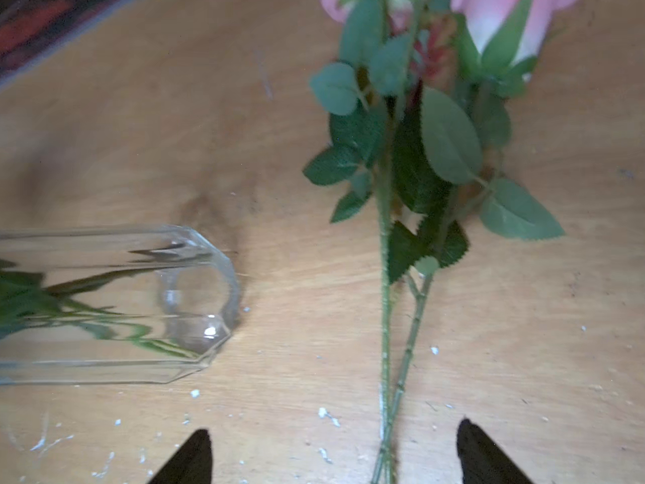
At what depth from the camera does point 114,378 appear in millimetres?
322

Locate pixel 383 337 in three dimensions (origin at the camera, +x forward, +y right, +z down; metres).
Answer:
(0.208, 0.038, 0.056)

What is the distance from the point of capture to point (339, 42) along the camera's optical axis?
0.833ft

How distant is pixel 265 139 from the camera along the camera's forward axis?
0.275 metres

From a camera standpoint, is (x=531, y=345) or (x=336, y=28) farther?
(x=336, y=28)

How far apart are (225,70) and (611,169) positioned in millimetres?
289

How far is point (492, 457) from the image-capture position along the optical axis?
76 millimetres

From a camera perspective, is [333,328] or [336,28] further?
[336,28]

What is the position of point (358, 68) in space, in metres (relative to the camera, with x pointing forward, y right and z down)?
(0.221, 0.024, -0.104)

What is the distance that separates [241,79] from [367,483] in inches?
11.81

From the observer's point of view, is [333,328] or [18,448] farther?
[18,448]

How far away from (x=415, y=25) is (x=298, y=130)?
0.336 ft

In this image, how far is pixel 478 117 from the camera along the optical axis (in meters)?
0.185

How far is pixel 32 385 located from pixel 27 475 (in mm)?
89

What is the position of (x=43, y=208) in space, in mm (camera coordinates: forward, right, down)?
(418, -340, -38)

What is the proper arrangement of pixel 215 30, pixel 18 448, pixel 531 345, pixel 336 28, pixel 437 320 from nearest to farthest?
pixel 531 345, pixel 437 320, pixel 336 28, pixel 215 30, pixel 18 448

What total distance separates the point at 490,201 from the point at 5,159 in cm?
61.8

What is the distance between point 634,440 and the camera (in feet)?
0.503

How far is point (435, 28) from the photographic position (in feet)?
0.709

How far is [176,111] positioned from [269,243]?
0.167 m

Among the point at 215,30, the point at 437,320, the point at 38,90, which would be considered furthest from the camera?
the point at 38,90

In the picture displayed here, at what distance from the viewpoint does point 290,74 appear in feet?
0.890

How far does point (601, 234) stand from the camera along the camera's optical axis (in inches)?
6.65
